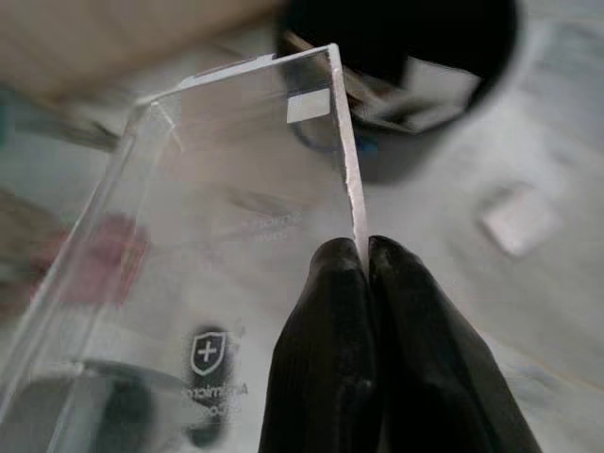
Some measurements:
Estimate how far from the lens point column 122, row 55 is.
approx. 75.9cm
Is point column 72, row 159 in excess of 100cm from the lens? Reply YES or NO.
NO
Say whether point column 460, row 270 sits closer to the lens than point column 95, row 142 does. Reply YES or NO.
YES
Could you figure out which of point column 110, row 102 and point column 431, row 78 is farther away?
point column 110, row 102
I'd like the distance from the camera to point column 69, row 141.
approx. 85.5cm
